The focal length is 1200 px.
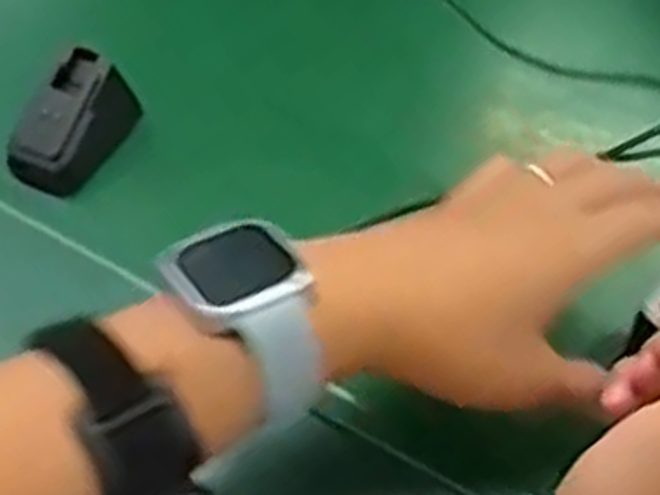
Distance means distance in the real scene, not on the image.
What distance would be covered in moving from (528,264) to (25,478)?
19.3 cm

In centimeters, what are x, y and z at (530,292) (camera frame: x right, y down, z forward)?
(7.2, 1.7, 43.2)

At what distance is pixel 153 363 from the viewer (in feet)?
1.24

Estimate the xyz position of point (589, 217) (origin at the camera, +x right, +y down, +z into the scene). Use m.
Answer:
(0.098, -0.011, 0.455)

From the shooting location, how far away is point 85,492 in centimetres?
36.2

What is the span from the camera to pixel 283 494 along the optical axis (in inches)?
19.03

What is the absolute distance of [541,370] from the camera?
437mm

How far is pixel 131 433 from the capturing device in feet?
1.22

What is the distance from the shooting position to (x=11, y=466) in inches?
13.91

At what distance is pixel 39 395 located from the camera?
366 mm

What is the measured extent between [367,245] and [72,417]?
13.1 centimetres

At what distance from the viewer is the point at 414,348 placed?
42.3 centimetres

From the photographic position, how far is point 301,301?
0.39 metres

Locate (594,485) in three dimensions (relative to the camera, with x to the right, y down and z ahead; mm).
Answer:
(83, 75, 372)
